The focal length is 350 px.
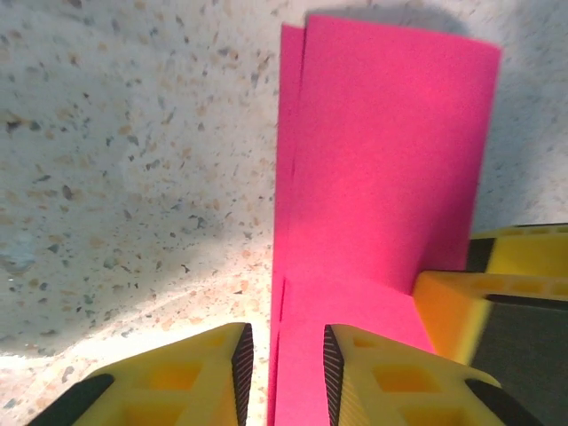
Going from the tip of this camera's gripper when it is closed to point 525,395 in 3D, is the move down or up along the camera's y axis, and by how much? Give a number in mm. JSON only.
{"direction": "down", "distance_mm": 21}

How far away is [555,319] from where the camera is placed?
0.10 metres

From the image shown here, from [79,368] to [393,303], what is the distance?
0.399 feet

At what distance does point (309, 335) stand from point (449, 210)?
8.5 centimetres

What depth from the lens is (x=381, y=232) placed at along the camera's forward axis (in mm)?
142

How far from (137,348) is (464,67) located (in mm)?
164

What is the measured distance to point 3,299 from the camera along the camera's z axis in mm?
86

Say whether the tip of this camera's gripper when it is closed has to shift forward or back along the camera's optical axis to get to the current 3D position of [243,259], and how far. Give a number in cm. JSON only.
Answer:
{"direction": "forward", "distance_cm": 2.5}

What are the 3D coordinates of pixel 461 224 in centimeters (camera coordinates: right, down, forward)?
(8.5, 0.6, 16.4)

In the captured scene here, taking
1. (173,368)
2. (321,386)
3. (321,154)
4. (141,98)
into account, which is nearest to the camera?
(173,368)

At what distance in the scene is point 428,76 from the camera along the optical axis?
13.5cm

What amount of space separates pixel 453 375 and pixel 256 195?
75 mm

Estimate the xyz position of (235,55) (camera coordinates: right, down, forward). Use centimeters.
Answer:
(-1.4, -4.6, 10.2)

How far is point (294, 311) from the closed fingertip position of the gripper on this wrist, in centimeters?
4.1

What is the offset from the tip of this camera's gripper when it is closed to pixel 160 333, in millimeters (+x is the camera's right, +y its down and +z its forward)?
(-40, 4, 16)

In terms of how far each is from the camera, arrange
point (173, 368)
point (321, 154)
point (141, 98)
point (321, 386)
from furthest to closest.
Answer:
1. point (321, 386)
2. point (321, 154)
3. point (141, 98)
4. point (173, 368)

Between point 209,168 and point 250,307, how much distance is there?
5.2 centimetres

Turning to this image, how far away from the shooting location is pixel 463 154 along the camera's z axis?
0.15 m

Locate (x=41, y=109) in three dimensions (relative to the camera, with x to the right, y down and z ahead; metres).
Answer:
(-0.058, -0.024, 0.081)

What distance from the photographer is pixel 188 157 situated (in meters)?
0.10

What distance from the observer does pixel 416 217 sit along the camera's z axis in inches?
5.85

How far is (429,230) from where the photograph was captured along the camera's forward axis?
0.504ft

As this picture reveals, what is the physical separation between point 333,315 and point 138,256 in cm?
8.2

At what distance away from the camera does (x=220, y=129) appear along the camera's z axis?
0.10 metres

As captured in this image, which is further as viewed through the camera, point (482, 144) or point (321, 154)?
point (482, 144)

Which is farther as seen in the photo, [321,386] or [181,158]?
[321,386]

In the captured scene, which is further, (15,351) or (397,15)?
(397,15)
